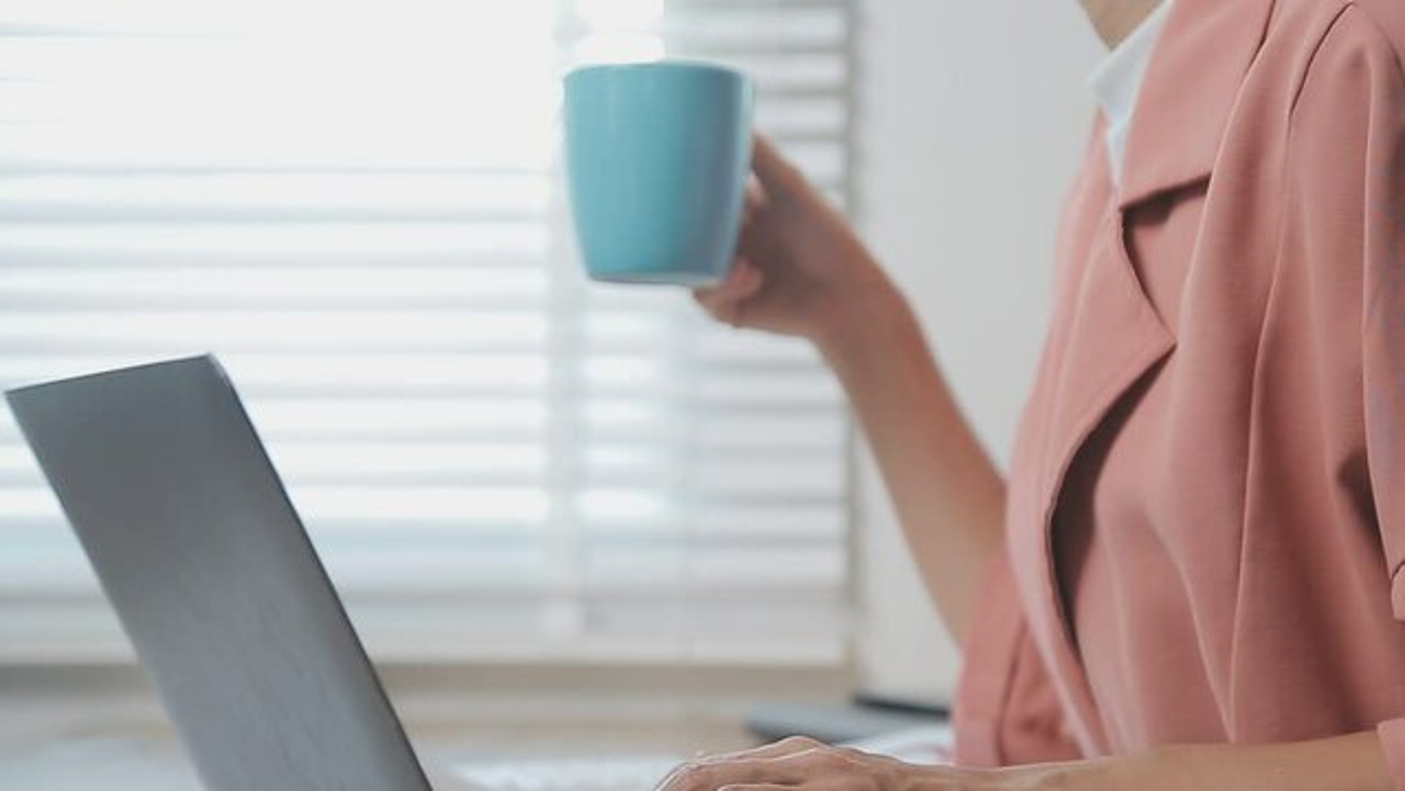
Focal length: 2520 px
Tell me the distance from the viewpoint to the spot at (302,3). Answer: approximately 150.7 cm
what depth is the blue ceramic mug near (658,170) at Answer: approximately 113.8 cm
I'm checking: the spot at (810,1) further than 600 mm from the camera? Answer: yep
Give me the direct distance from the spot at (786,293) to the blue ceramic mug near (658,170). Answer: approximately 19.3 cm
